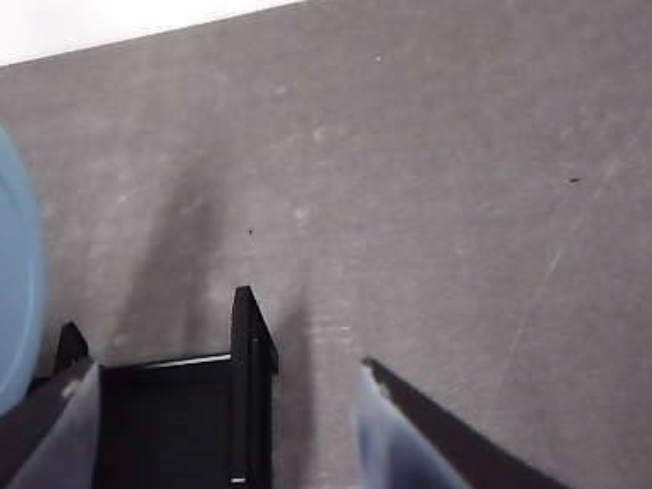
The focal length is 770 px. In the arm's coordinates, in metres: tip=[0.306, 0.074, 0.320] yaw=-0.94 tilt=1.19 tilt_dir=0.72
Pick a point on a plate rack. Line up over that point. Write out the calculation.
Plate rack: pixel (183, 446)
Spot straight below the gripper: below the picture
Error right in the picture ≈ -0.093 m
Error up in the picture ≈ 0.167 m
Picture right, in the arm's axes = (cos(yaw), sin(yaw)) = (cos(-0.94), sin(-0.94)) = (0.590, -0.808)
Picture up, in the arm's axes = (-sin(yaw), cos(yaw)) = (0.808, 0.590)
Move = error right * picture right + error up * picture up = -0.093 * (0.590, -0.808) + 0.167 * (0.808, 0.590) = (0.080, 0.174) m
Target = tip + move = (0.306, 0.074) + (0.080, 0.174) = (0.386, 0.248) m
Length of the move = sqrt(0.080^2 + 0.174^2) = 0.192 m
Already lined up (within 0.02 m)? 0.192 >= 0.02, so no
